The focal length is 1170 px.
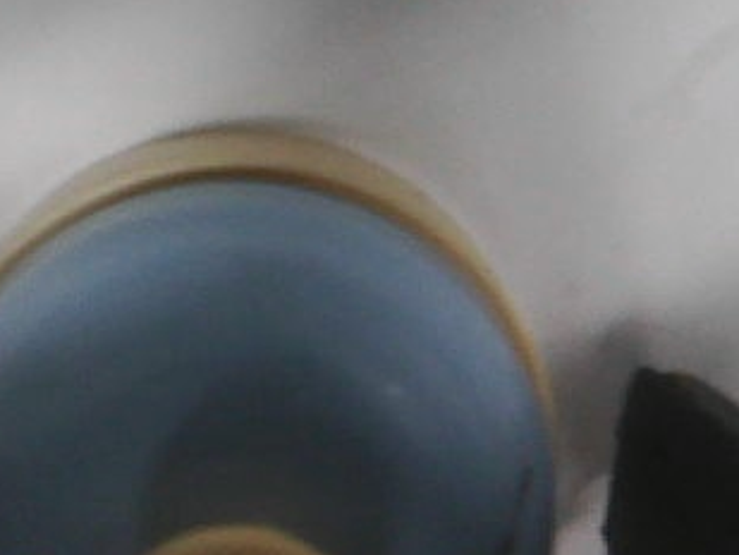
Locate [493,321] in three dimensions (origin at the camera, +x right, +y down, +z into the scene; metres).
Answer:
(0.011, 0.004, 0.108)

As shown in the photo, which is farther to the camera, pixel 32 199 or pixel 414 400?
pixel 32 199

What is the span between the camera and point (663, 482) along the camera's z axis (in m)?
0.110

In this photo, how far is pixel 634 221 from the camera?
0.424 ft

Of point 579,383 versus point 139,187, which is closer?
point 139,187

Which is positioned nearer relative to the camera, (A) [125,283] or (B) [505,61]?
(A) [125,283]

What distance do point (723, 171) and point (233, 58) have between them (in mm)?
54

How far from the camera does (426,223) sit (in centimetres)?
11.5

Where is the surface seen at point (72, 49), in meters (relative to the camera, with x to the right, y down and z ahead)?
(-0.031, -0.024, 0.119)

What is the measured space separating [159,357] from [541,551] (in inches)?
1.55

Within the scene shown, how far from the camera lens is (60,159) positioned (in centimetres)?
12.1

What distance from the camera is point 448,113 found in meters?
0.124

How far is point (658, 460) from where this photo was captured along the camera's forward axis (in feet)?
0.363

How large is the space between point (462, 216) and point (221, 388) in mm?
43

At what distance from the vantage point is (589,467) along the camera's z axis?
0.135m

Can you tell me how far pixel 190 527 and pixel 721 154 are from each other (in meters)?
0.071

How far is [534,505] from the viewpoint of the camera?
4.19 inches

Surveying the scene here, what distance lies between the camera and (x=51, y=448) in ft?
0.310

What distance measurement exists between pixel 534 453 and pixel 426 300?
0.018 metres

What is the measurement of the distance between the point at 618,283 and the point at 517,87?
2.4cm

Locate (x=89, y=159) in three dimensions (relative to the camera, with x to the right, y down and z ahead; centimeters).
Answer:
(-2.9, -1.2, 12.1)
